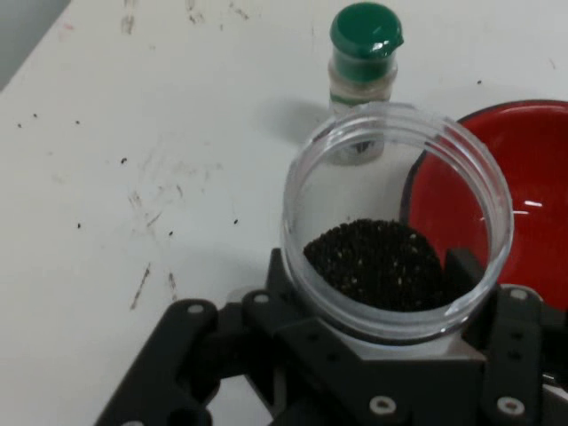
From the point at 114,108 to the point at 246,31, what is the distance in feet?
0.391

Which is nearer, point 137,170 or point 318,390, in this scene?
point 318,390

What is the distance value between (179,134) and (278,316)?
27.2 centimetres

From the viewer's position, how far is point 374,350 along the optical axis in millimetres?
152

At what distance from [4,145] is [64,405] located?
19.7 cm

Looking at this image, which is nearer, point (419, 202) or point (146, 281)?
point (419, 202)

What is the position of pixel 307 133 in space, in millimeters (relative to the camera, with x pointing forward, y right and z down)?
(374, 16, -55)

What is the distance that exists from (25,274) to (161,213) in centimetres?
9.2

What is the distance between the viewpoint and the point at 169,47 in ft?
1.395

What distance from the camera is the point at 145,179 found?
368mm

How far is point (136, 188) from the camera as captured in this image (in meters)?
0.365

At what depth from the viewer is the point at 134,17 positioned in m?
0.444

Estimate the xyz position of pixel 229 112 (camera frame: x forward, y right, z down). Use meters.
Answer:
(0.389, -0.040, -0.073)

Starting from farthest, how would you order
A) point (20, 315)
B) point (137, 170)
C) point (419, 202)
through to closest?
point (137, 170)
point (20, 315)
point (419, 202)

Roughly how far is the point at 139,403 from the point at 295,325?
0.124ft

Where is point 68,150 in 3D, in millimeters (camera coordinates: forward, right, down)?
(385, -154, -44)

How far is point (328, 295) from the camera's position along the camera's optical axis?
5.95 inches

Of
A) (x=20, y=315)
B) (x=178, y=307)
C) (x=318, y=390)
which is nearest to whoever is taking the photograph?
(x=318, y=390)

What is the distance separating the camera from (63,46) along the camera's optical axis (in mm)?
435

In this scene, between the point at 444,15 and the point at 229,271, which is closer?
the point at 229,271

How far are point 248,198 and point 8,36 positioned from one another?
1.054 feet

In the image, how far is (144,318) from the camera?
32.1cm

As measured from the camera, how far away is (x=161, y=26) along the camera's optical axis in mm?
437
